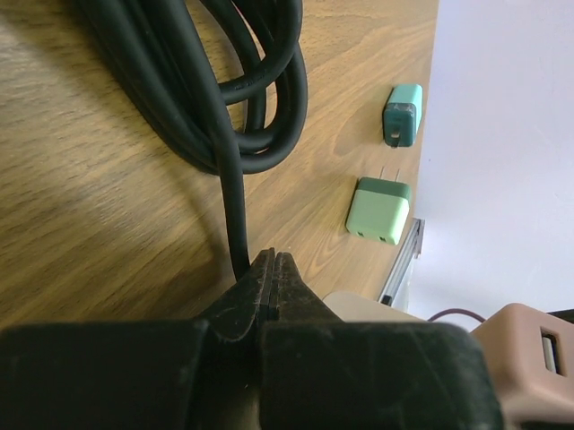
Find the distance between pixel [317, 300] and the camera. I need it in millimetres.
92 mm
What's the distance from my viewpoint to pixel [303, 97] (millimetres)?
127 mm
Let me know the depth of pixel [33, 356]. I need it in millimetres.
33 mm
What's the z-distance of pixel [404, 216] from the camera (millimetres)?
273 mm
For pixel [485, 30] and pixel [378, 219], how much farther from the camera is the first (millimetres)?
210 mm
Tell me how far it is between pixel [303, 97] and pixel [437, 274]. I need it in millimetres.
686 mm
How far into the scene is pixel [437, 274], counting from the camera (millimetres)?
723 mm
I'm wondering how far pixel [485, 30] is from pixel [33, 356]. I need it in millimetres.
597 mm
